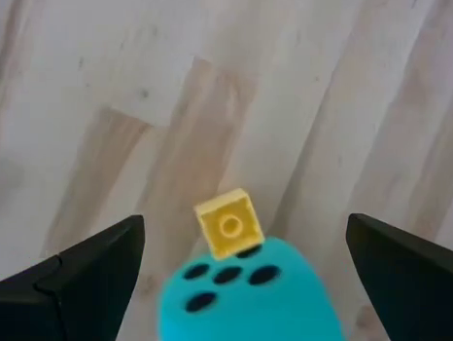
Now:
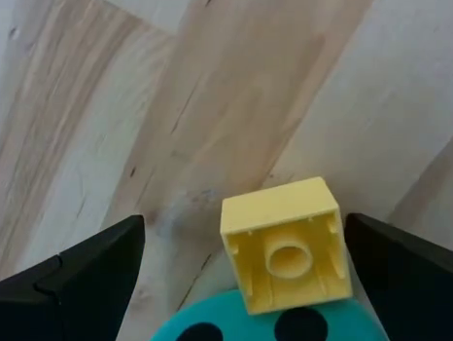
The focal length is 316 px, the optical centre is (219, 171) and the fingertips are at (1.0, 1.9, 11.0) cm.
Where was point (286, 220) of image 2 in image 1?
[227, 203]
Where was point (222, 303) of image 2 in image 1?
[204, 258]
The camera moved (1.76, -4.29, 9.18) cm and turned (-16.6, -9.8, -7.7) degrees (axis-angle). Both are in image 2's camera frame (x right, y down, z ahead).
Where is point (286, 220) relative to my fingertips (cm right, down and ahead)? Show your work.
Same point in image 1: (227, 203)
Lens distortion: small
Corrected for the turn = (227, 203) rotated by (16.6, 9.8, 7.7) degrees = (284, 115)
Shift in y = 115 - 220 = -105 px
Pixels from centre = 115 - 171 = -56 px
Depth = (focal length * move down - pixels from centre * move ahead) / shift = (316 * (-4.29) - (-56) * 9.18) / (-105) = (-1355.64 - (-514.08)) / (-105) = -841.56 / (-105) = 8.0 cm
Right of the camera = (x - centre x) * depth / focal length = (286 - 219) * 8.0 / 316 = 1.7 cm
Down from the camera = (y - centre y) * depth / focal length = (220 - 171) * 8.0 / 316 = 1.2 cm
Offset = (right, down, depth) - fingertips = (1.7, 1.2, 8.0) - (1.0, 1.9, 11.0) = (0.7, -0.7, -3.0) cm
Between the fingers? maybe
